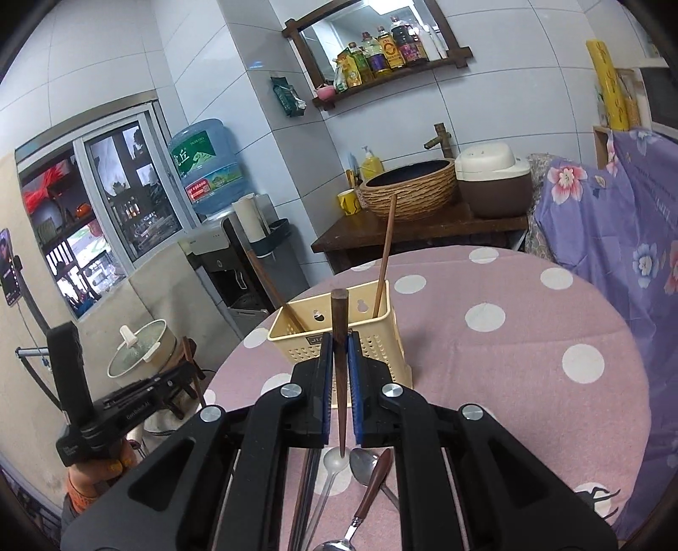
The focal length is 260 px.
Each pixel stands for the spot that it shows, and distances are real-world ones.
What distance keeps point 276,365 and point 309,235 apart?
2.322ft

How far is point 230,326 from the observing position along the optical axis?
1228mm

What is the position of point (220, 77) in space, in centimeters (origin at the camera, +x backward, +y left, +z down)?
(-79.3, 50.9, -84.1)

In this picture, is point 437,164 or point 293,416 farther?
point 437,164

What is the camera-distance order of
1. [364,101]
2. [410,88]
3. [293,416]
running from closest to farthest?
[293,416] < [410,88] < [364,101]

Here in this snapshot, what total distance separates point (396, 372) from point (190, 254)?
1.101 meters

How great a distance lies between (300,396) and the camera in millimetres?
76

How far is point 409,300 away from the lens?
50.2 cm

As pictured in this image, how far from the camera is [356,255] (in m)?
1.030

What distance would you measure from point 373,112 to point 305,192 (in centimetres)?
50.4

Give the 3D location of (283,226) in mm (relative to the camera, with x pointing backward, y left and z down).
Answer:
(-1004, 223, -185)

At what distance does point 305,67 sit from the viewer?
993 millimetres

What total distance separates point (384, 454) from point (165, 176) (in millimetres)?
1327

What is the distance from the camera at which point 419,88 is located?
877mm

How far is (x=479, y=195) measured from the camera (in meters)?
0.622

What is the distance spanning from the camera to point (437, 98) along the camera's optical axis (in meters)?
0.873

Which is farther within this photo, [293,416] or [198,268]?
[198,268]
